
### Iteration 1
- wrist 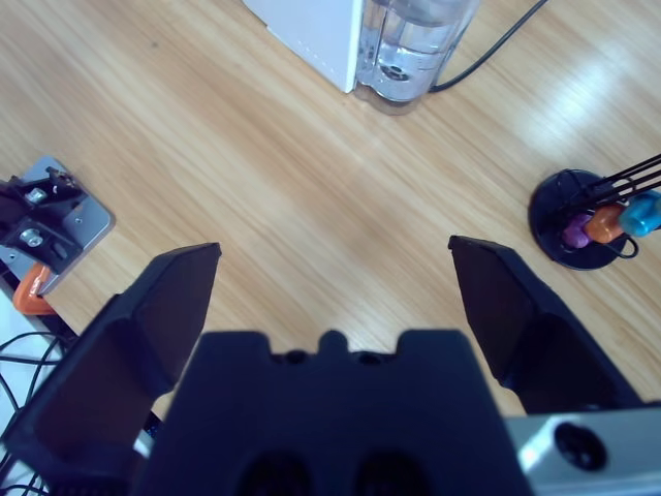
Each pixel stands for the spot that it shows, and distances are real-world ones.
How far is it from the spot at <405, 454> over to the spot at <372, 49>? Measured point to point, the spot at <405, 454> and the spot at <372, 49> are 317 mm apart.

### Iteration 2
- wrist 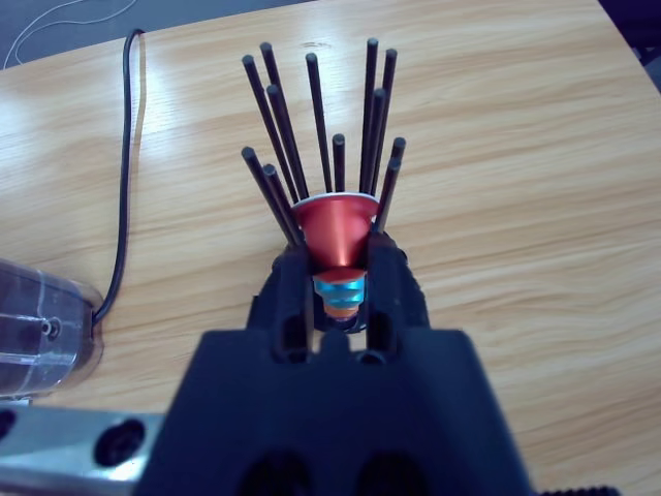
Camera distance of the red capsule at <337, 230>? The image puts the red capsule at <337, 230> at a depth of 116 mm.
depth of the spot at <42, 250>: The image puts the spot at <42, 250> at a depth of 295 mm.

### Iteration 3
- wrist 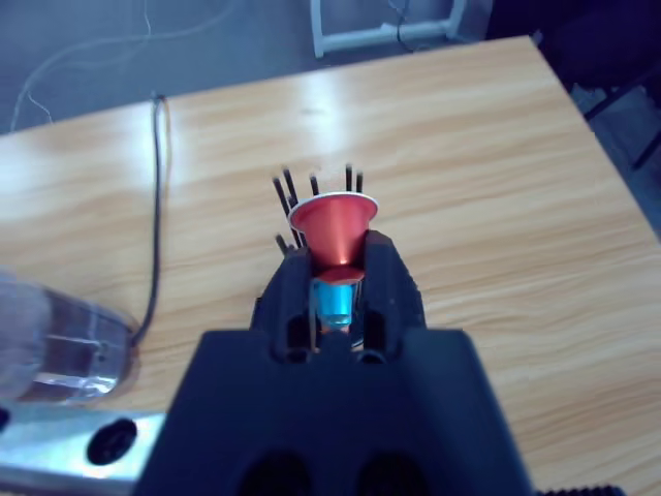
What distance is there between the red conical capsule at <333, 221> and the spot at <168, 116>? Measured in 3D, the distance from the red conical capsule at <333, 221> to the spot at <168, 116> is 452 mm.
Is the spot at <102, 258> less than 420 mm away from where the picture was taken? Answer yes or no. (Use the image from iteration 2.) Yes

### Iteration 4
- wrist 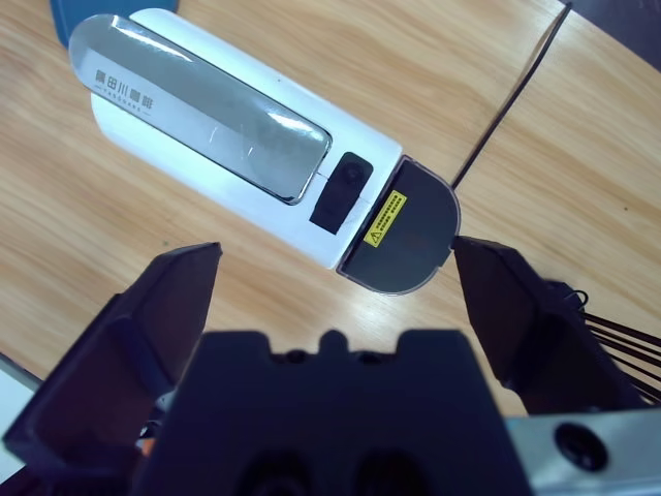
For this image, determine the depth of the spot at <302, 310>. The spot at <302, 310> appears at a camera distance of 418 mm.
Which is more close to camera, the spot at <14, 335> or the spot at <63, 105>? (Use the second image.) Comparing how far the spot at <14, 335> and the spot at <63, 105> are from the camera, the nearer is the spot at <14, 335>.

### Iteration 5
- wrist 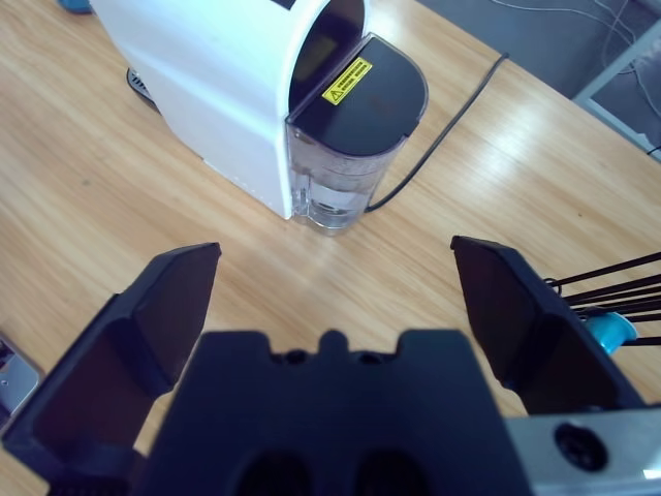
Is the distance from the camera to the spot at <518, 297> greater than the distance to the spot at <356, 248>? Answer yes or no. No
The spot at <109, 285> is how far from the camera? From where the picture was taken, the spot at <109, 285> is about 317 mm away.

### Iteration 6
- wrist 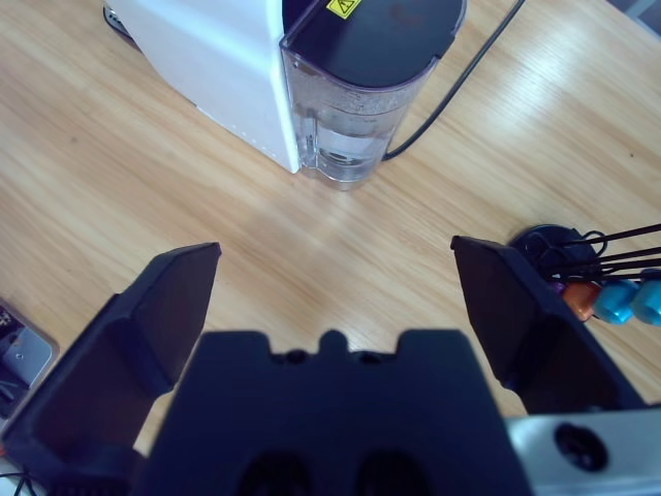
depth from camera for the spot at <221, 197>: The range from the camera to the spot at <221, 197> is 313 mm.
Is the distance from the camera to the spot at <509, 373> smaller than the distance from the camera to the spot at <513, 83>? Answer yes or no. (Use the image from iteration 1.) Yes
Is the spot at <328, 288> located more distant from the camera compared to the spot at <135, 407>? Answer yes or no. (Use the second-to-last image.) Yes
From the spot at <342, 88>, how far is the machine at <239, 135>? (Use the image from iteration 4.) Straight-line distance, the spot at <342, 88> to the machine at <239, 135>: 258 mm.
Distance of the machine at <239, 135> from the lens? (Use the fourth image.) The depth of the machine at <239, 135> is 182 mm.
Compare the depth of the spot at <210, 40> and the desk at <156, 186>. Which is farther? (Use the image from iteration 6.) Looking at the spot at <210, 40> and the desk at <156, 186>, the one further back is the desk at <156, 186>.
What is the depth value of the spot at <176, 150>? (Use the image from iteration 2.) The camera is separated from the spot at <176, 150> by 323 mm.
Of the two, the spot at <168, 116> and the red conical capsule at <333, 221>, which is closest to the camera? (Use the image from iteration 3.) Between the spot at <168, 116> and the red conical capsule at <333, 221>, the one more in the foreground is the red conical capsule at <333, 221>.
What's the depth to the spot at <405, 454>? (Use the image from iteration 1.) The depth of the spot at <405, 454> is 43 mm.
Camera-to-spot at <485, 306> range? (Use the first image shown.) The estimated depth of the spot at <485, 306> from the camera is 99 mm.
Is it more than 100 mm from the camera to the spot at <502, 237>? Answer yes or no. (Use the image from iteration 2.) Yes
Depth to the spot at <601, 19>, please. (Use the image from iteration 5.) The image puts the spot at <601, 19> at a depth of 1687 mm.
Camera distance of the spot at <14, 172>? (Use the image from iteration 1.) Relative to the camera, the spot at <14, 172> sits at a depth of 323 mm.
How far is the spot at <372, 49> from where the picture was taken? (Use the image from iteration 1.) The spot at <372, 49> is at a depth of 273 mm.
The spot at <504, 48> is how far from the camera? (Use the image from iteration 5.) The range from the camera to the spot at <504, 48> is 1527 mm.
